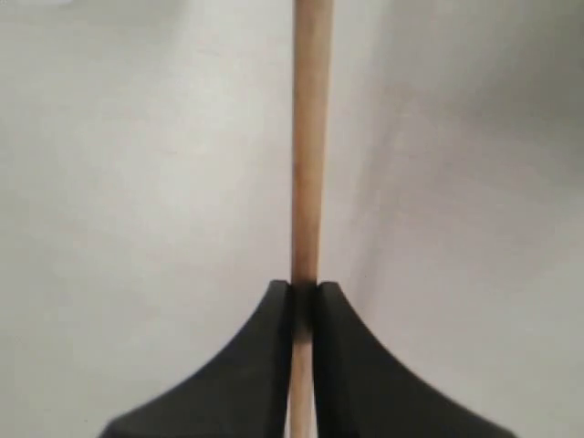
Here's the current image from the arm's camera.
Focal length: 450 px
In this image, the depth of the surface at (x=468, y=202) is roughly 0.167 meters.
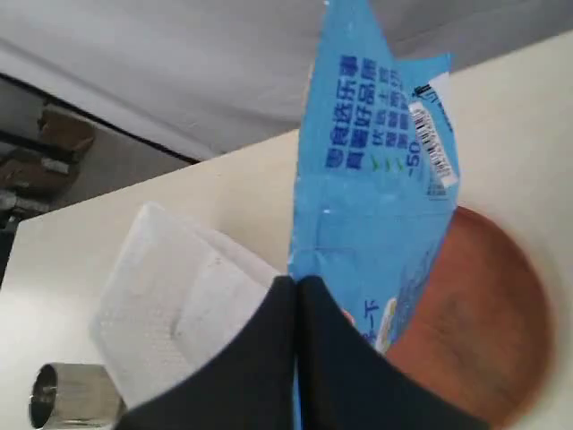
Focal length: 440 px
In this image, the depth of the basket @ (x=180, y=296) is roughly 0.483 meters.
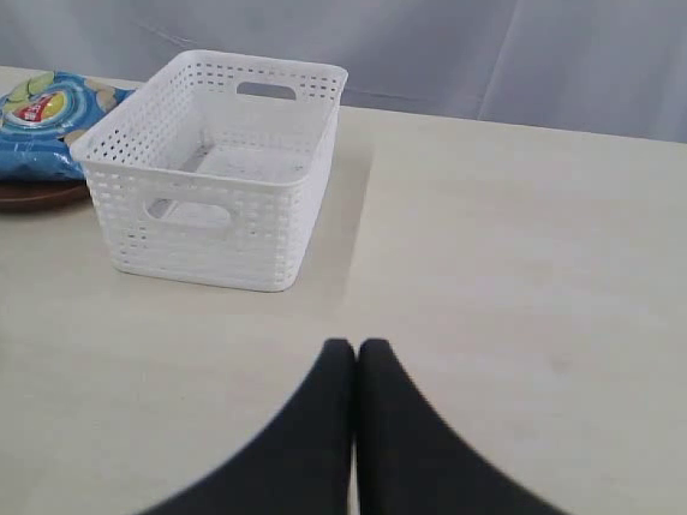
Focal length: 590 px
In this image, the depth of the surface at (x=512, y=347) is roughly 0.377 meters.
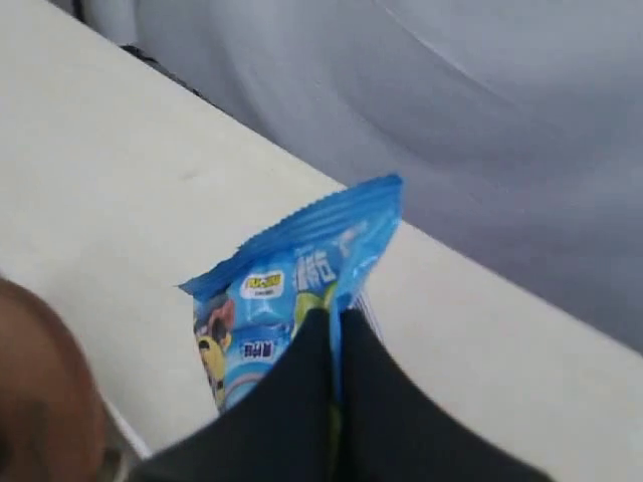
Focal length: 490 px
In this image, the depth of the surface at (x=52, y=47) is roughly 0.466 meters.
